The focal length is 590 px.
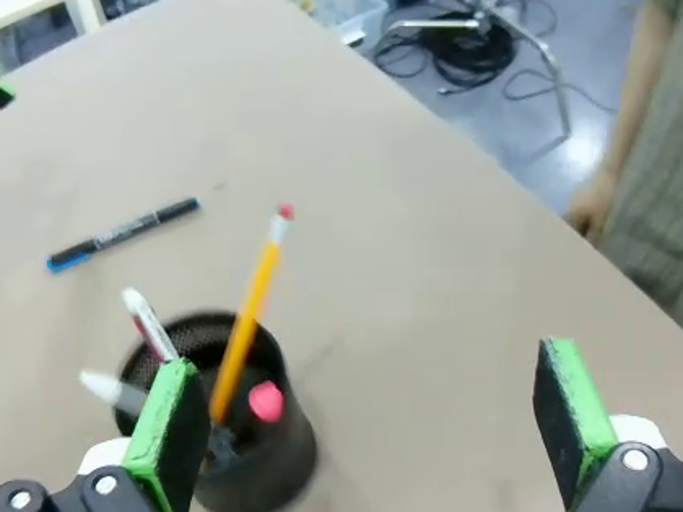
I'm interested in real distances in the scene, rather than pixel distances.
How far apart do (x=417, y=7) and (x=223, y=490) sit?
212.2 cm

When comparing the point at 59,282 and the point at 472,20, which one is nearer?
the point at 59,282

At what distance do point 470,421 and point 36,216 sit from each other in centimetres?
38.9

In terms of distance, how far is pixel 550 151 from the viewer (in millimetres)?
1634

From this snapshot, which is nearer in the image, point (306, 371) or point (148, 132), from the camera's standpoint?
point (306, 371)

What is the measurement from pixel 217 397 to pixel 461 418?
5.80 inches

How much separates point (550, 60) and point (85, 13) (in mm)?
1305

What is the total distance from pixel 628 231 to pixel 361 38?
1616 mm

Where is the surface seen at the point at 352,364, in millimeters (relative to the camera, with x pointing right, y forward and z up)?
(6, 360, -67)

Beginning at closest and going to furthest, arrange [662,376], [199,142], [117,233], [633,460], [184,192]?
[633,460] < [662,376] < [117,233] < [184,192] < [199,142]

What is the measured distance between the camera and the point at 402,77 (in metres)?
1.91

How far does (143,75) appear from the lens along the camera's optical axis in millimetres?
576

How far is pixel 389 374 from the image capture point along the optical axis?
13.87 inches

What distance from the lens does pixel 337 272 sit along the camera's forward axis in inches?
15.82

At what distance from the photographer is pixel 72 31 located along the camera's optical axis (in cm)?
227.3

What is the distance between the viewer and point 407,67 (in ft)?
6.35

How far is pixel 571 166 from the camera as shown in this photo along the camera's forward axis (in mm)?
1592

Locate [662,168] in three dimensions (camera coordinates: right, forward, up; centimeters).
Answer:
(28.0, 45.8, 7.4)

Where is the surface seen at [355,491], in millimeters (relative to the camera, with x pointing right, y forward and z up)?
(7, 311, -131)

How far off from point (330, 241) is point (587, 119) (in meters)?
1.56

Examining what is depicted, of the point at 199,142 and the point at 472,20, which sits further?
the point at 472,20

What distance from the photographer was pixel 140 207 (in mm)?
460

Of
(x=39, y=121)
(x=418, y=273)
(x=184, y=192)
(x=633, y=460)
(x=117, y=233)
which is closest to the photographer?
(x=633, y=460)
